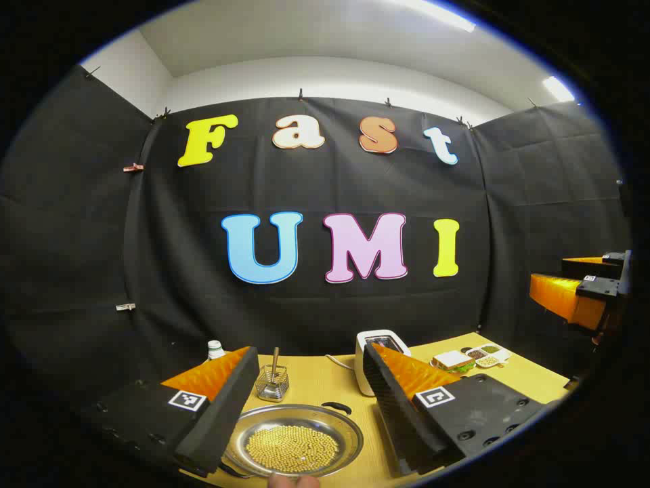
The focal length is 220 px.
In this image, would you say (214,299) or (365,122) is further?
(365,122)

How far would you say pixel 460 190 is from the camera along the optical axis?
3.219 ft

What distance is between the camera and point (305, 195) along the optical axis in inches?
34.79

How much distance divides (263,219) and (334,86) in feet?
3.32

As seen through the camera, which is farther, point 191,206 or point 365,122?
point 365,122

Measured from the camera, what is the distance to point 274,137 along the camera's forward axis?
34.98 inches

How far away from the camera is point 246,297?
0.82 metres

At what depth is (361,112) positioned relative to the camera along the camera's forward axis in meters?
0.96

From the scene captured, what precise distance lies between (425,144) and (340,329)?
114.7 centimetres

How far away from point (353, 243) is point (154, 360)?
3.707ft

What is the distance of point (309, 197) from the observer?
886 millimetres

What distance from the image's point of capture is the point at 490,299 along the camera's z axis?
36.61 inches

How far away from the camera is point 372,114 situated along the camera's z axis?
3.177ft

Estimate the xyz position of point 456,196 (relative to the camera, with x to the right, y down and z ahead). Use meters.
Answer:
(0.700, -0.283, 0.974)

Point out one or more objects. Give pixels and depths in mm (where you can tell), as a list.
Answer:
- wooden tabletop (342, 383): 546 mm
- small wire basket (271, 383)
- steel pot (294, 440)

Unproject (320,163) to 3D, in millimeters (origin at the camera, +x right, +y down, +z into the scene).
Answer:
(-14, -409, 905)

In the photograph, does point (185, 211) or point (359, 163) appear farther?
point (359, 163)

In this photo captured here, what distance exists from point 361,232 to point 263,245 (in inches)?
16.06
